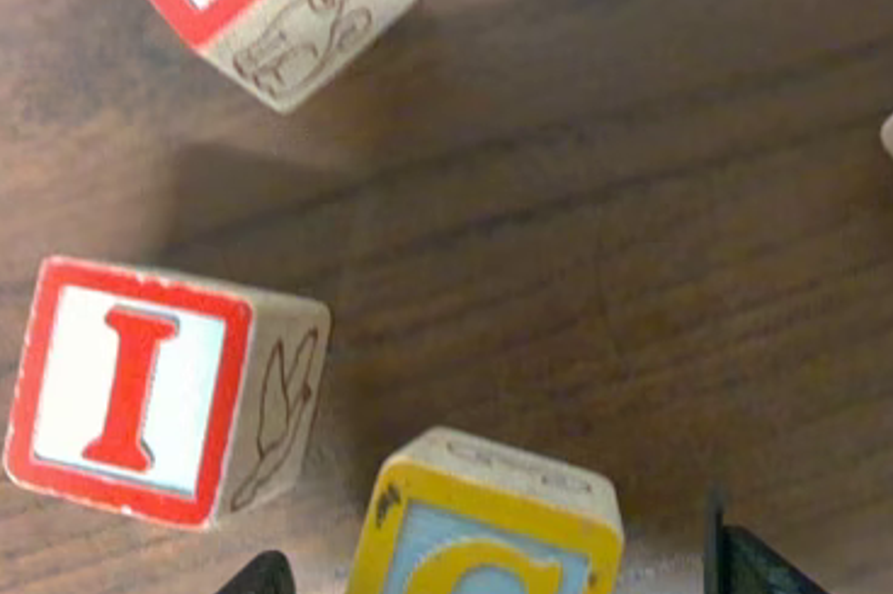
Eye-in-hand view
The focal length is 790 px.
(1) Please tell me the depth of the red-lettered cube at x=163, y=406 as seen from the camera.
Solution: 9.7 cm
(2) How wide do my fingers need to spread to hold the red-lettered cube at x=163, y=406?
Solution: 3.9 cm
